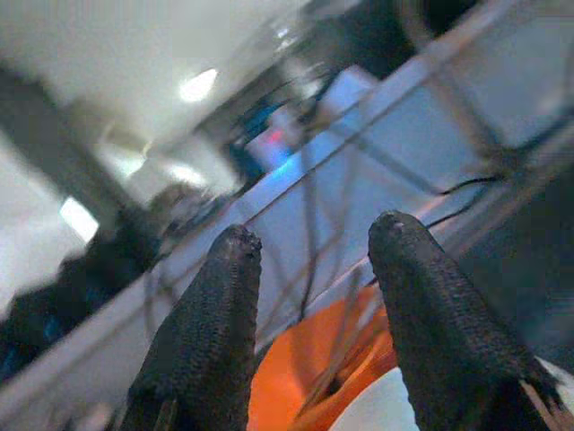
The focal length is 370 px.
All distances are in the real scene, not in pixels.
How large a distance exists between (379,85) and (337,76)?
6.6cm

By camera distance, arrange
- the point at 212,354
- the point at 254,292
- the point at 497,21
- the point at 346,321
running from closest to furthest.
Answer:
the point at 212,354
the point at 254,292
the point at 346,321
the point at 497,21

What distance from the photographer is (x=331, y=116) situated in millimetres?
561

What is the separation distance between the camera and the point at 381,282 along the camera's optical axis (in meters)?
0.10

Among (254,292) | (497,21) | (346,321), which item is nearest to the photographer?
(254,292)

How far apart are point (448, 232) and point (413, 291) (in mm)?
494

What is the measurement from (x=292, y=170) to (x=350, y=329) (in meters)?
0.25

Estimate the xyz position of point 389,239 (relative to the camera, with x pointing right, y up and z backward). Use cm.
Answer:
(2.4, -0.5, -8.8)

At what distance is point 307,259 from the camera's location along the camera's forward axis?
22.62 inches

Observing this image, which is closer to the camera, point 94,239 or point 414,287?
point 414,287

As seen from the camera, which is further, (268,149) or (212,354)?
(268,149)

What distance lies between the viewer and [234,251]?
84 millimetres

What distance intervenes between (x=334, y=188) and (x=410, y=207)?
12.6cm

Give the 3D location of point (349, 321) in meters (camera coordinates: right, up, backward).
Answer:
(0.069, -0.121, -0.426)

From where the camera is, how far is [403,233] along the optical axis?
85 mm

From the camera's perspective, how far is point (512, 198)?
0.50 metres

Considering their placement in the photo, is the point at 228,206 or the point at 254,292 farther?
the point at 228,206

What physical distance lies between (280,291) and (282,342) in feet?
0.37

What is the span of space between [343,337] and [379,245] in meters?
0.35

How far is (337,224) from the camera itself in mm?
581

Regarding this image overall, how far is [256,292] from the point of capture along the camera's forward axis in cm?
9.0

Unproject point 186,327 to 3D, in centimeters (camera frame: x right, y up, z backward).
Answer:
(-1.9, -1.9, -6.4)

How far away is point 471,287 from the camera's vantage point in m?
0.07
